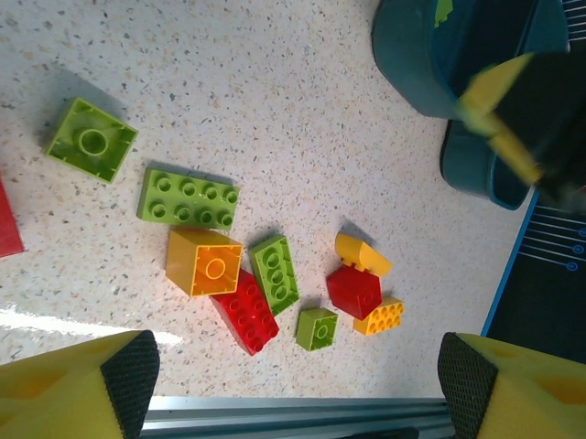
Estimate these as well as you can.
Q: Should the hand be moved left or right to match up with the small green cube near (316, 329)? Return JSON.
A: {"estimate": "right"}
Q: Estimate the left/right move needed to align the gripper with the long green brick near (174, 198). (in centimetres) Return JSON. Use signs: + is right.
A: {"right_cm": -7.7}
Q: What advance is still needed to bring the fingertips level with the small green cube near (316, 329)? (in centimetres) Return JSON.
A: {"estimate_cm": 17.8}
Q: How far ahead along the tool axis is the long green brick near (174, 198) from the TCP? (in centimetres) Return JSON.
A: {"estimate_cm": 13.3}
